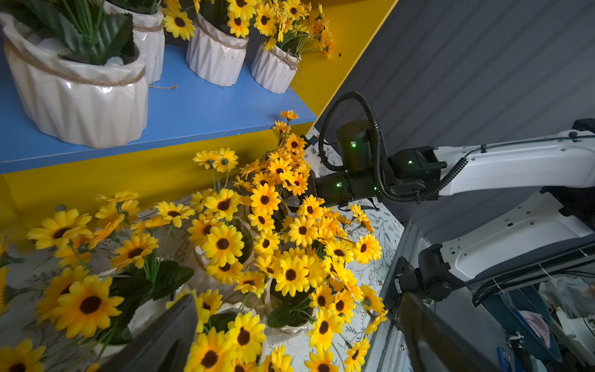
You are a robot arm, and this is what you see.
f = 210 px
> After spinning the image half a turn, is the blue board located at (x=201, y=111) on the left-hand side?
no
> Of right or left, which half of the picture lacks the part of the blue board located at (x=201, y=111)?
right
